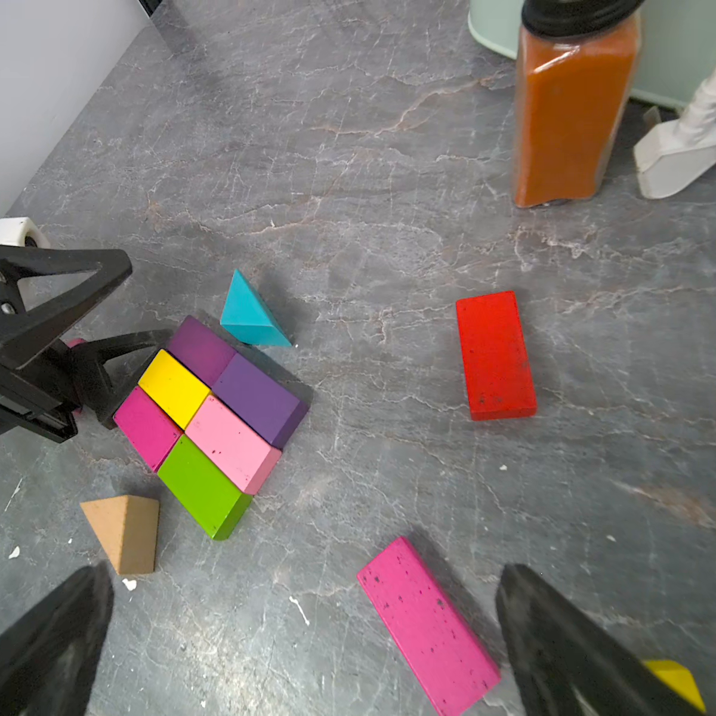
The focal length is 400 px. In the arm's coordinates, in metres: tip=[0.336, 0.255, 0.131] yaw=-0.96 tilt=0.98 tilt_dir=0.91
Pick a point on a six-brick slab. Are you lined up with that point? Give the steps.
Six-brick slab: at (214, 422)
Where the gripper would land if lowered vertically: (400, 578)
Gap right in the image ~ -0.108 m
Gap up in the image ~ 0.081 m
Image right, in the arm's axes = (cos(yaw), sin(yaw)) = (cos(-0.96), sin(-0.96)) = (0.574, -0.819)
Image up, in the arm's axes = (-sin(yaw), cos(yaw)) = (0.819, 0.574)
Move = gap right * image right + gap up * image up = -0.108 * (0.574, -0.819) + 0.081 * (0.819, 0.574) = (0.004, 0.135) m
New position = tip + move = (0.336, 0.255) + (0.004, 0.135) = (0.340, 0.390) m
Length of the move = sqrt(0.004**2 + 0.135**2) = 0.135 m
Lined up (within 0.02 m)? 0.135 >= 0.02, so no
